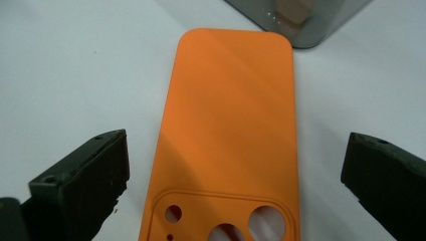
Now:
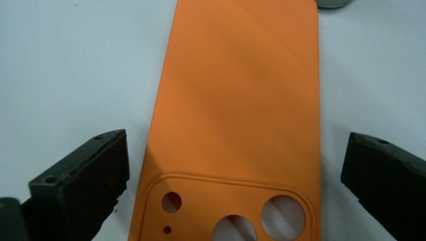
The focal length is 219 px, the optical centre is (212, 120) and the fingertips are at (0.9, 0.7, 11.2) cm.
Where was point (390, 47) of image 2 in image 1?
[357, 79]
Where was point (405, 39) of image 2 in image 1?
[369, 72]
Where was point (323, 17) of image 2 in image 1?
[298, 55]
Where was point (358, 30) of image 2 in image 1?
[329, 65]
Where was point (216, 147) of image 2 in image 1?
[211, 164]
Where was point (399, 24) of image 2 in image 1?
[364, 60]
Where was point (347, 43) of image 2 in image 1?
[320, 76]
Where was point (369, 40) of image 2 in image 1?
[339, 73]
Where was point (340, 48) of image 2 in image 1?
[314, 80]
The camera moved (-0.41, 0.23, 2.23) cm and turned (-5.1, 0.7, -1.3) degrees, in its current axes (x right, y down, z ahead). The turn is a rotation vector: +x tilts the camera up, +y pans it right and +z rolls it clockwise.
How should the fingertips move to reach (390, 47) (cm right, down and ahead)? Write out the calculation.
In image 1: (357, 79)
Lens distortion: small
Corrected for the turn = (357, 79) rotated by (5.1, -0.7, 1.3) degrees = (357, 62)
Parallax in x = 357 - 390 = -33 px
Pixels from centre = 357 - 212 = 145 px
Depth = (focal length * move right - pixels from centre * move ahead) / parallax = (219 * (-0.41) - 145 * 2.23) / (-33) = (-89.79 - 323.35) / (-33) = -413.14 / (-33) = 12.5 cm
Right of the camera = (x - centre x) * depth / focal length = (390 - 212) * 12.5 / 219 = 10.2 cm
Down from the camera = (y - centre y) * depth / focal length = (47 - 120) * 12.5 / 219 = -4.2 cm
From the fingertips = (right, down, depth) - fingertips = (10.2, -4.2, 12.5) - (0.9, 0.7, 11.2) = (9.3, -4.9, 1.3) cm
Between the fingers? no
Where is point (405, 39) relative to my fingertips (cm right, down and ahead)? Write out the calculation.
In image 1: (369, 72)
Lens distortion: small
Corrected for the turn = (369, 72) rotated by (5.1, -0.7, 1.3) degrees = (370, 55)
Parallax in x = 370 - 405 = -35 px
Pixels from centre = 370 - 212 = 158 px
Depth = (focal length * move right - pixels from centre * move ahead) / parallax = (219 * (-0.41) - 158 * 2.23) / (-35) = (-89.79 - 352.34) / (-35) = -442.13 / (-35) = 12.6 cm
Right of the camera = (x - centre x) * depth / focal length = (405 - 212) * 12.6 / 219 = 11.1 cm
Down from the camera = (y - centre y) * depth / focal length = (39 - 120) * 12.6 / 219 = -4.7 cm
From the fingertips = (right, down, depth) - fingertips = (11.1, -4.7, 12.6) - (0.9, 0.7, 11.2) = (10.2, -5.4, 1.4) cm
Between the fingers? no
